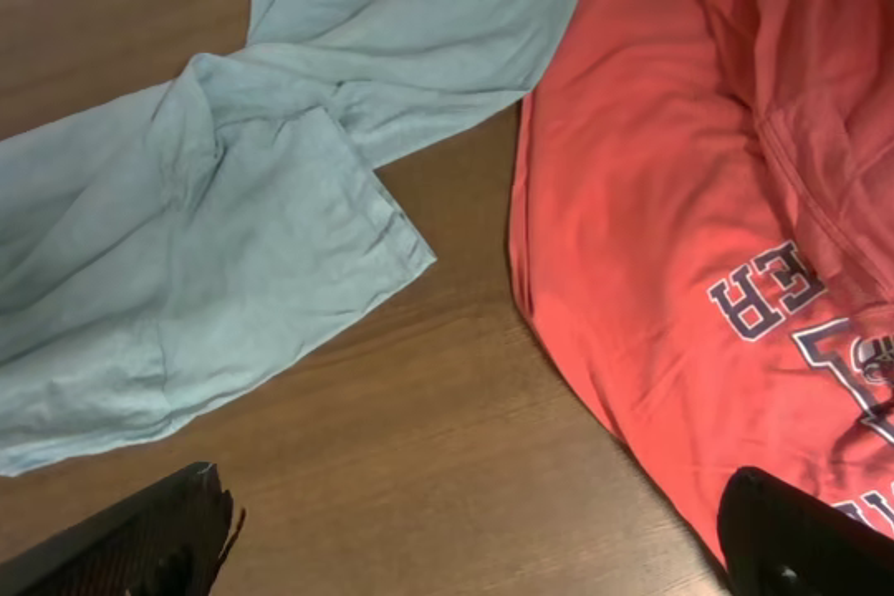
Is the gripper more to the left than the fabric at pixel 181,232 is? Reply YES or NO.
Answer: NO
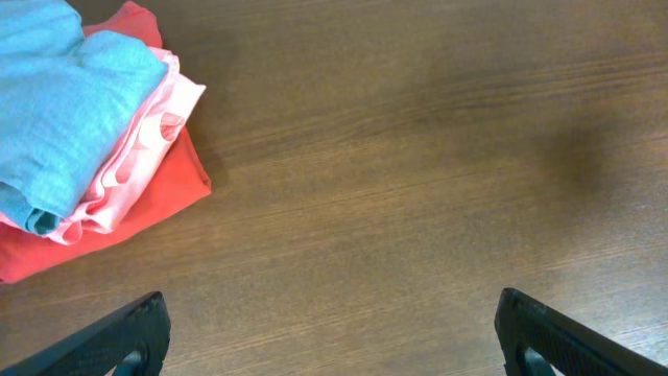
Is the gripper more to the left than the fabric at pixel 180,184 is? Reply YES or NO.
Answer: NO
